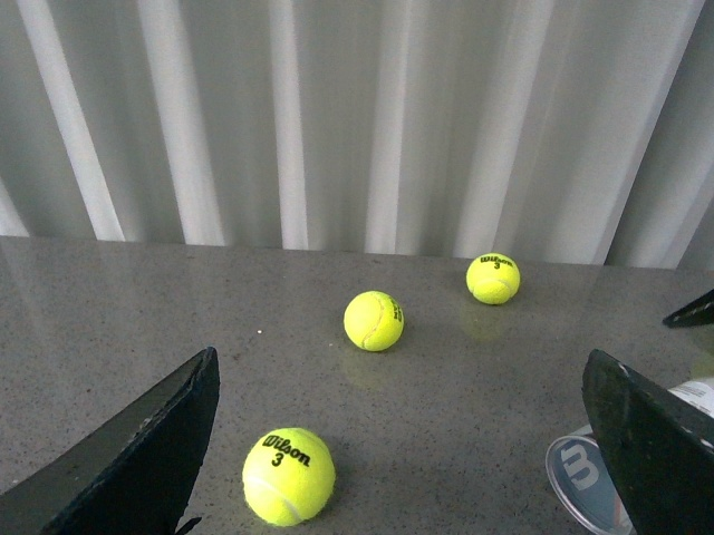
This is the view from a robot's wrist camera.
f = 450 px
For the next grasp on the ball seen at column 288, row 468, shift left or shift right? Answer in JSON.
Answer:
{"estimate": "left"}
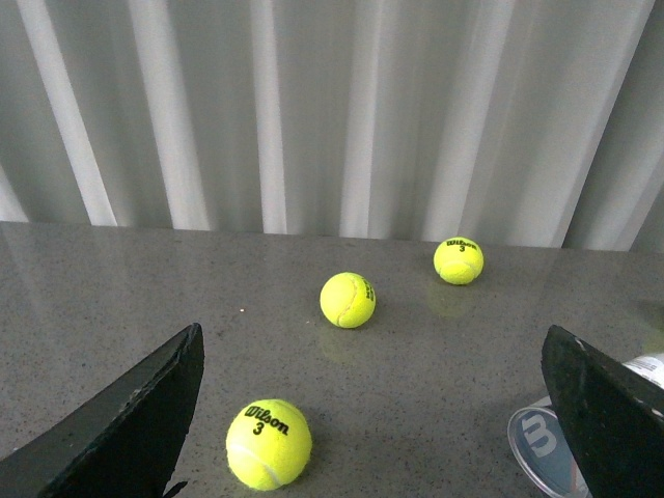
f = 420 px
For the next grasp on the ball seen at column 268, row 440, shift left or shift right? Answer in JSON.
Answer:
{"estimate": "left"}
